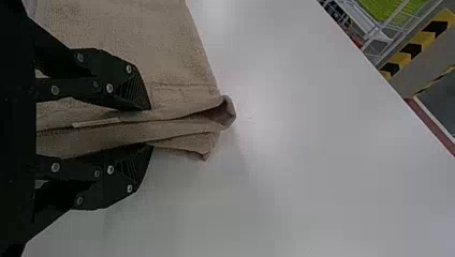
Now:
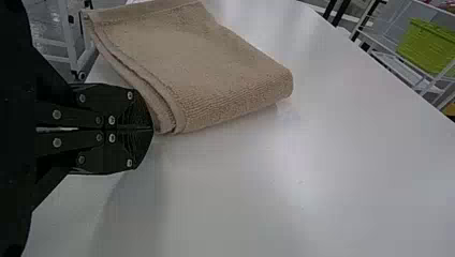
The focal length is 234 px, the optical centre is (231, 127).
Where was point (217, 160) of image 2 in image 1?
hidden
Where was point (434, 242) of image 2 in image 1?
[310, 138]
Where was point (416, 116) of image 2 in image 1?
[336, 51]
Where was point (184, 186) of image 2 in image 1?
hidden
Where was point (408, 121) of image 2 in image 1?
[326, 55]
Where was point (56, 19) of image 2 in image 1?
out of view
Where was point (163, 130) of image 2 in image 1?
moved
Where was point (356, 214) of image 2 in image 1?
[254, 120]
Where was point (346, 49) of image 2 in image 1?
out of view
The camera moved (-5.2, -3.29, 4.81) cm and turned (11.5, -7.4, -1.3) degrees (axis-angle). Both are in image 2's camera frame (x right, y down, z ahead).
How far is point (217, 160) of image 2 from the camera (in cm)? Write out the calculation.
Same point in image 1: hidden, so can't triangulate
Depth by eye ~ 20.8 cm
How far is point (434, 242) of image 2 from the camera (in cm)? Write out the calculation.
Same point in image 1: (310, 138)
Lens distortion: small
With the camera's turn undone = (310, 138) rotated by (-11.5, 7.4, 1.3) degrees = (348, 191)
Parallax in x = 348 - 434 = -86 px
Pixels from centre = 348 - 231 = 117 px
Depth = (focal length * move right - pixels from centre * move ahead) / parallax = (234 * (-5.2) - 117 * 4.81) / (-86) = (-1216.8 - 562.77) / (-86) = -1779.57 / (-86) = 20.7 cm
